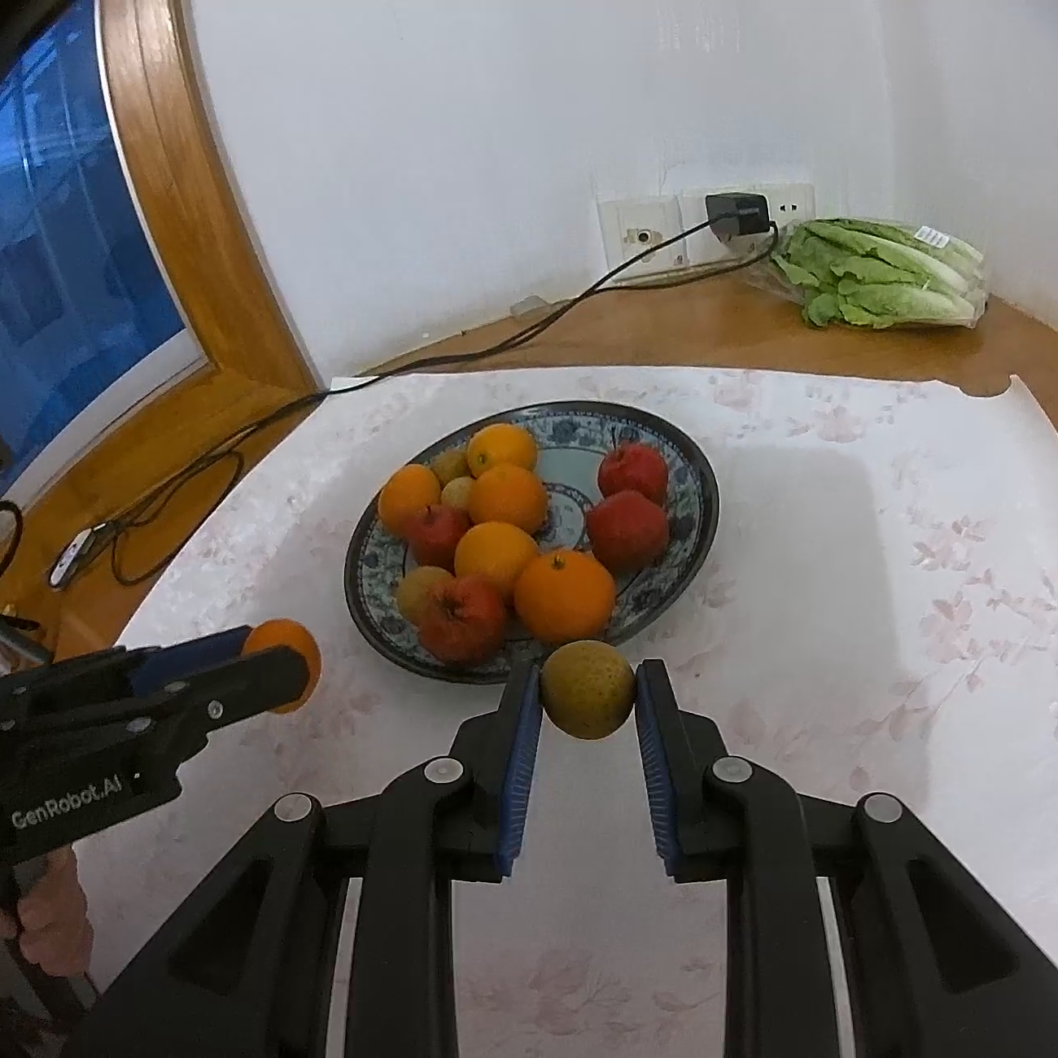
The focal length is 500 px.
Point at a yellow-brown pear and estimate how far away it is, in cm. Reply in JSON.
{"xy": [587, 687], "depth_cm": 11.1}
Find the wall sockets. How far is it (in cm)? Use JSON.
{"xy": [693, 248], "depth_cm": 46.8}
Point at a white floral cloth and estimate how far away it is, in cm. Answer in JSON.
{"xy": [915, 587], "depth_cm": 17.3}
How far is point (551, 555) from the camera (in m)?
0.18
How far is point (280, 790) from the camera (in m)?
0.16
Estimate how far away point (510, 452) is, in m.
0.23
